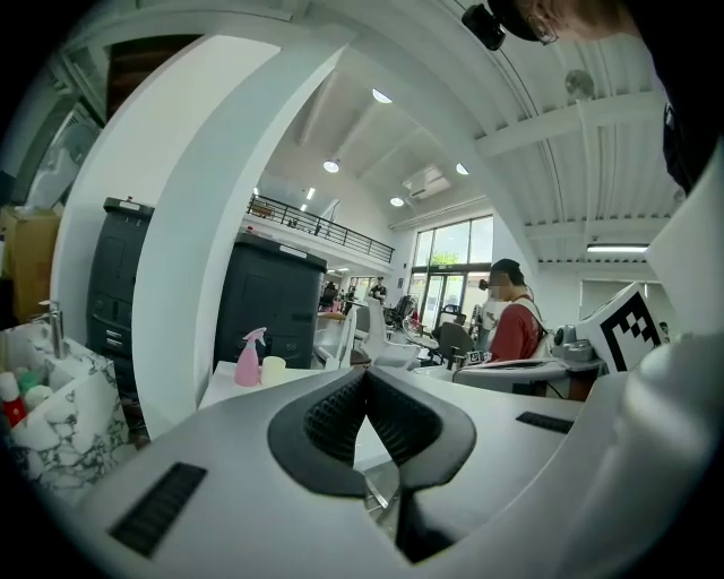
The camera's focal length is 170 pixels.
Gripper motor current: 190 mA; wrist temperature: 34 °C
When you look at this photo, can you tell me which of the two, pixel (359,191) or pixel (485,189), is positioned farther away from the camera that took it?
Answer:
pixel (359,191)
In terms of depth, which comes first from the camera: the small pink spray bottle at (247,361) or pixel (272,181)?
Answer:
the small pink spray bottle at (247,361)
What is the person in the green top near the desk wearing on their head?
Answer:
The top is red rather than green, and the person is wearing a dark cap.
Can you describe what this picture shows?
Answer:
It is a fisheye view over a gripper with black ridged fingers in a bright, high-ceilinged room, with a marble-patterned sink, large dark bins, a spray bottle and people among desks and chairs.
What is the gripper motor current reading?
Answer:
190 mA
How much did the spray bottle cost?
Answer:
The photo can't tell us what the spray bottle cost.
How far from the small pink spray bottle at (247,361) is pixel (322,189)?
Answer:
689 centimeters
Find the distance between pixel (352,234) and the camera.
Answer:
686 centimeters
